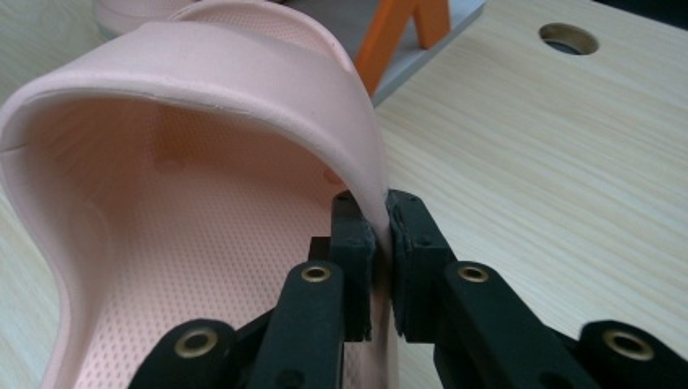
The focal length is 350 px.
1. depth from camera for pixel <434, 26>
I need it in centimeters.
About 24.8 cm from the camera.
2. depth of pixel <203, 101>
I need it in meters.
It's about 0.070 m away.
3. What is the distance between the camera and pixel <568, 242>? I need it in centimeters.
18.9 cm, roughly.
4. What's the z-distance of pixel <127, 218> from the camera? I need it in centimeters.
13.9 cm.
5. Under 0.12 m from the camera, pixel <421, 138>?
no
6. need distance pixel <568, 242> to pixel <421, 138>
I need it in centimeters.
10.3 cm
